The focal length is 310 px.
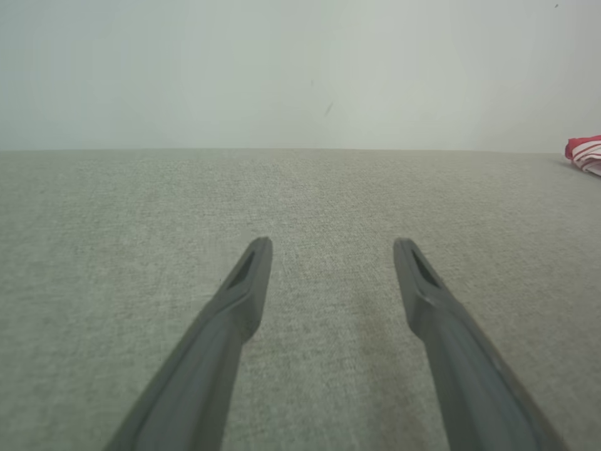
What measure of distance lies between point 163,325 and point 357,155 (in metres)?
0.245

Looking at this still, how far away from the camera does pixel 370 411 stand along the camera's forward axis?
86mm

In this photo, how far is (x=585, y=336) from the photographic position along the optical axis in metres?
0.118

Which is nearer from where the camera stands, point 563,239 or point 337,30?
point 563,239

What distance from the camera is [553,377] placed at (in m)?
0.101

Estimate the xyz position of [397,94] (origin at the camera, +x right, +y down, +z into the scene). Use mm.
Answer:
(159, -214, 488)

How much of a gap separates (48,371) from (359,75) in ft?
1.585

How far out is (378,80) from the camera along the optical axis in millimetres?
467

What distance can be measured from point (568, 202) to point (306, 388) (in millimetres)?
289

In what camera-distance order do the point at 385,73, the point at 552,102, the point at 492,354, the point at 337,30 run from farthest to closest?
1. the point at 552,102
2. the point at 385,73
3. the point at 337,30
4. the point at 492,354

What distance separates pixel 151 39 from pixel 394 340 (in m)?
0.423

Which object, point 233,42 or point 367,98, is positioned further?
point 367,98

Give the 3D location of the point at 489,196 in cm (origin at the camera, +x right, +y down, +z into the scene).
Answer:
(15.1, -2.3, 23.1)

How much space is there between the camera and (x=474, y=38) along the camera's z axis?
47.3 cm

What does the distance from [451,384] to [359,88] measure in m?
0.475

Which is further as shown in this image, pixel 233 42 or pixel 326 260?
pixel 233 42

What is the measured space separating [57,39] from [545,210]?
1.689ft

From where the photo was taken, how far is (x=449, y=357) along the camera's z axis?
2.55 inches

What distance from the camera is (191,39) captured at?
37.8 cm

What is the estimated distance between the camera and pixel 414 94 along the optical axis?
0.496 meters

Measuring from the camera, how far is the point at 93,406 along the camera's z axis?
0.267 ft

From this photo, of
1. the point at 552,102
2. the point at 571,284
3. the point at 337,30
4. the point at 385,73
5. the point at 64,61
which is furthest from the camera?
the point at 552,102

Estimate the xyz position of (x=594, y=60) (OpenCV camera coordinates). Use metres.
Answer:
(0.599, -0.340, 0.559)
